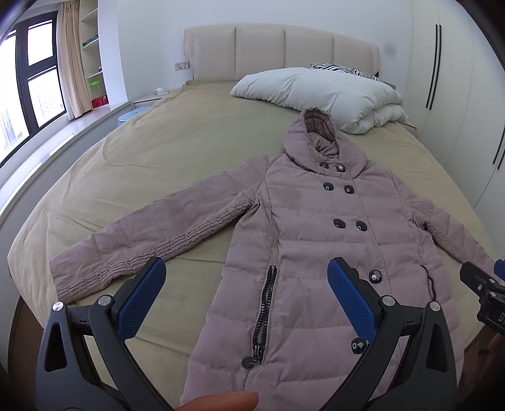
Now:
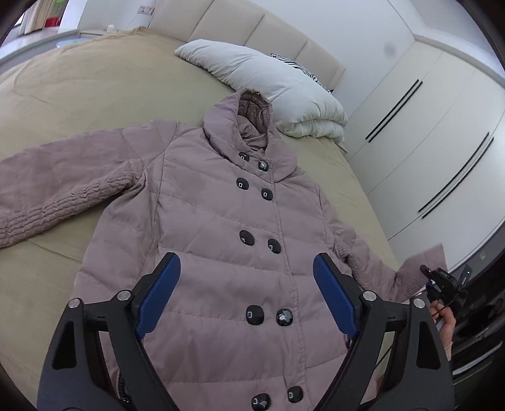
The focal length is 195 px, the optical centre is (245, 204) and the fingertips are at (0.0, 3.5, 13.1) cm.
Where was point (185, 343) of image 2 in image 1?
[304, 298]
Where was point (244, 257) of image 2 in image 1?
[338, 236]
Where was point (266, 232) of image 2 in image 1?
[353, 217]
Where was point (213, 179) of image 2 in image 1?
[306, 189]
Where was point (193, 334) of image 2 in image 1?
[309, 292]
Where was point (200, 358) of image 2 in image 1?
[314, 308]
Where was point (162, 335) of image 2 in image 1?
[287, 294]
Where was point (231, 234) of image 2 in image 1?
[327, 223]
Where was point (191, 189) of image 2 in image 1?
[292, 200]
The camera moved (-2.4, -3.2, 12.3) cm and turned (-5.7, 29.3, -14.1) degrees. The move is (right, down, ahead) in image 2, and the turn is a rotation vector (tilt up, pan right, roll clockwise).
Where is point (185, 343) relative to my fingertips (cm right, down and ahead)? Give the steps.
In image 1: (304, 298)
Lens distortion: too large to triangulate
Estimated depth ≈ 16.5 cm
Right of the camera ≈ -6.5 cm
Down from the camera ≈ 15.0 cm
Offset = (right, down, depth) - fingertips = (-6.5, 15.0, 16.5) - (0.0, 3.5, 13.1) = (-6.5, 11.5, 3.4) cm
Between the fingers? no
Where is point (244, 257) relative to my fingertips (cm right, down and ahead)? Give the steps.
In image 1: (338, 236)
Lens distortion: too large to triangulate
Estimated depth ≈ 28.5 cm
Right of the camera ≈ -0.2 cm
Down from the camera ≈ 7.9 cm
Offset = (right, down, depth) - fingertips = (-0.2, 7.9, 28.5) - (0.0, 3.5, 13.1) = (-0.2, 4.4, 15.4) cm
Between the fingers? no
